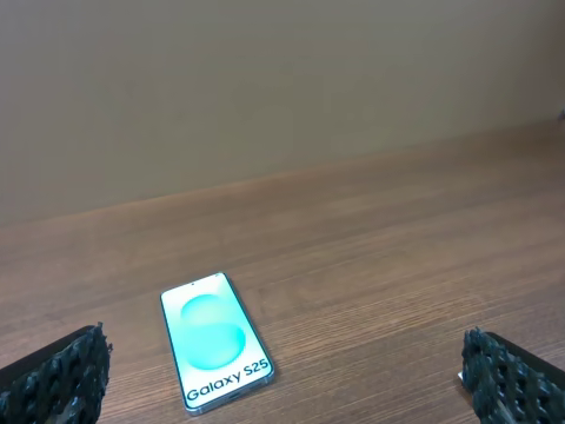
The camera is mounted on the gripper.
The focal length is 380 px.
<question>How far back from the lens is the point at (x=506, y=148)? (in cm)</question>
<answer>65.5</answer>
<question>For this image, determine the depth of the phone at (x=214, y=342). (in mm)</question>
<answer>322</answer>
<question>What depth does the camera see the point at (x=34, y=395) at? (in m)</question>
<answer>0.071</answer>
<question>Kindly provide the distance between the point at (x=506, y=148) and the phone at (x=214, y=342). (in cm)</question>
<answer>60.2</answer>
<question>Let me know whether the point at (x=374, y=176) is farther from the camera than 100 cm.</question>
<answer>no</answer>
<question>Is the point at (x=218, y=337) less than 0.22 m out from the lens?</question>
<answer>no</answer>
